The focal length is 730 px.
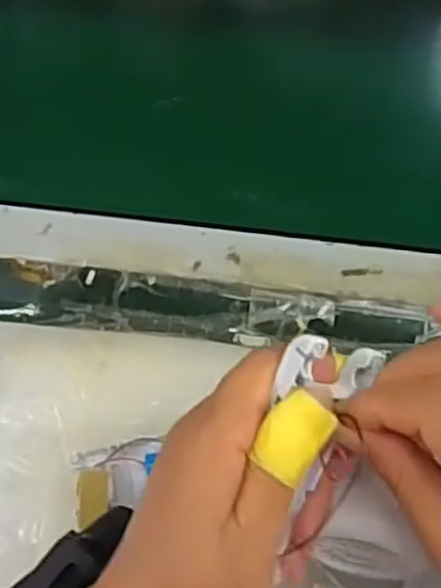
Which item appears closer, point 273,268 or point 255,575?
point 255,575

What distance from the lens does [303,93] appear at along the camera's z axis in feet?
4.464

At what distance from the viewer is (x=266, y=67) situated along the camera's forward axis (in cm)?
135.0

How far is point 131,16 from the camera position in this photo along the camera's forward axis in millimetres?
1307

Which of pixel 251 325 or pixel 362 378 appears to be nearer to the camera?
pixel 362 378

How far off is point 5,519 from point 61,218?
0.198 metres

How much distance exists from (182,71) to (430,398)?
1.222m

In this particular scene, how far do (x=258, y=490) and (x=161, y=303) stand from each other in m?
0.237

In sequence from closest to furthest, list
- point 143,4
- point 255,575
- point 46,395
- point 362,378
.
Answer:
point 255,575, point 362,378, point 46,395, point 143,4

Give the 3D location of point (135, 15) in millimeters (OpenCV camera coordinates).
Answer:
(-157, -517, 1309)

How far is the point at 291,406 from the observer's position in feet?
0.857

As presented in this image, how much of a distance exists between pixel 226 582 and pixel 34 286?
0.280m

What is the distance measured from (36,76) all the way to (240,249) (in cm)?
97.0

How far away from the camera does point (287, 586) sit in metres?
0.392

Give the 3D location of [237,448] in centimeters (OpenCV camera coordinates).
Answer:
(0.6, 5.2, 26.2)

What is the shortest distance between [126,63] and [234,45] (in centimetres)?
20.9

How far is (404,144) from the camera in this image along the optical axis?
1.406 metres

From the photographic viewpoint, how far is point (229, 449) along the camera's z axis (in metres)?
0.260

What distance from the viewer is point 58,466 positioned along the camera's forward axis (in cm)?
42.4

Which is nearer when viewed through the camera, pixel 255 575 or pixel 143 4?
pixel 255 575

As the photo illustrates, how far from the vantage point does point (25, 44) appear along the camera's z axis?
1.292m

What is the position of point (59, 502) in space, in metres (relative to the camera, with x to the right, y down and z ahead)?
(-0.087, 0.111, 0.415)

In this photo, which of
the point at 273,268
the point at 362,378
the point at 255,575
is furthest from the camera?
the point at 273,268
